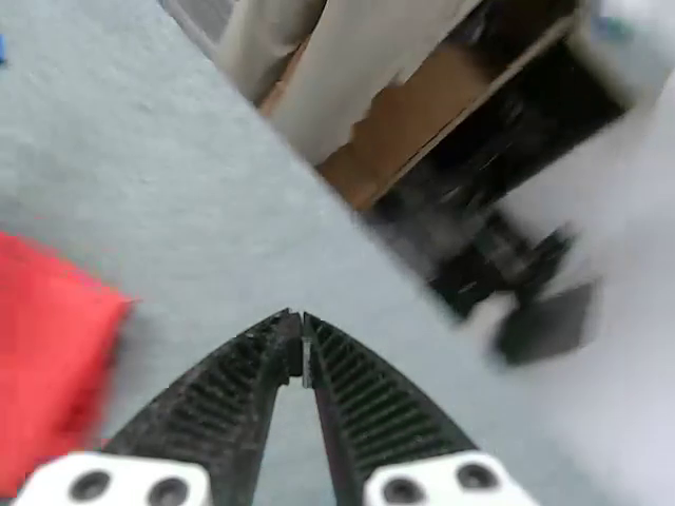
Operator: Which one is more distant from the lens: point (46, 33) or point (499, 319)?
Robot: Point (499, 319)
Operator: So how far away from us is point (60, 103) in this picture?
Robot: ~416 mm
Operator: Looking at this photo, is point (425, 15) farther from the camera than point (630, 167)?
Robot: No
